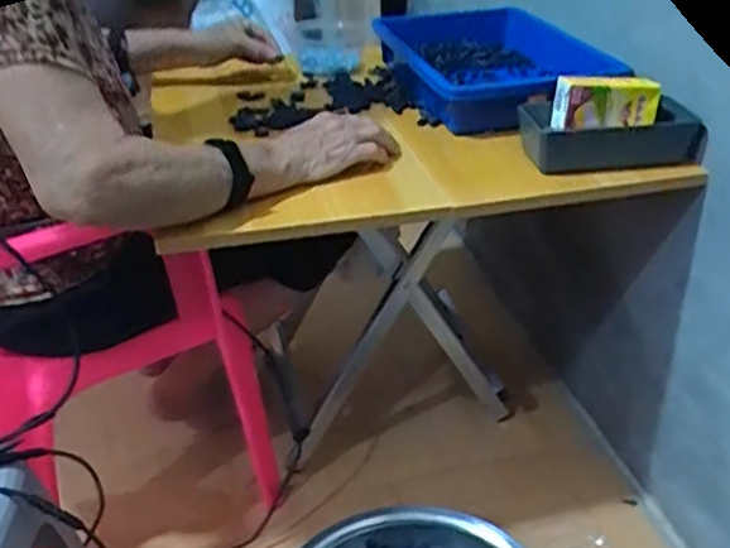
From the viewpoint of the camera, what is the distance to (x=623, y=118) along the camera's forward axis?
852 millimetres

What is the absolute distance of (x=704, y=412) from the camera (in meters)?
0.930

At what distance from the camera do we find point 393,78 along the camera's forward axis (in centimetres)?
109.0

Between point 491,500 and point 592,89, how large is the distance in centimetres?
64.4

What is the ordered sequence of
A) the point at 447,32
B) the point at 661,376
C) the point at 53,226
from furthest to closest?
the point at 447,32, the point at 661,376, the point at 53,226

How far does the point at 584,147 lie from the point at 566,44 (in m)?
0.340

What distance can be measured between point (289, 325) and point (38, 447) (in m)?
0.555

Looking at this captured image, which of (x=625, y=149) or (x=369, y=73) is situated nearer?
(x=625, y=149)

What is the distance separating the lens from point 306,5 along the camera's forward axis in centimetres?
245.8

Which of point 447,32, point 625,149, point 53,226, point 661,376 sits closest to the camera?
point 53,226

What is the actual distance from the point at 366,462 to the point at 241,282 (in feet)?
1.243

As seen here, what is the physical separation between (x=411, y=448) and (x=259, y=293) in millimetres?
368

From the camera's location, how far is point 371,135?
2.807ft

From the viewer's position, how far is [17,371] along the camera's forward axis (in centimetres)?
95.8

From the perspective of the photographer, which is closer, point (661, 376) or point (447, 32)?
point (661, 376)

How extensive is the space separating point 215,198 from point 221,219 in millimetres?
41

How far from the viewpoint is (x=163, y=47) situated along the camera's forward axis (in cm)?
118.2

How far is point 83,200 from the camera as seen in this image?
2.093ft

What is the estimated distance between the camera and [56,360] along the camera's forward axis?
0.909 meters

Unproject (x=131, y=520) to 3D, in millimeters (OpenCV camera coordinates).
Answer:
(-346, 367, 1128)

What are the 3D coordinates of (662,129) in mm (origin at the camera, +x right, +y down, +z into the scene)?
(327, -159, 834)

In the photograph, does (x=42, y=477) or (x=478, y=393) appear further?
(x=478, y=393)

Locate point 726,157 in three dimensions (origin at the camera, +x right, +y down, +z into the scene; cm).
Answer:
(37.6, -12.1, 78.9)
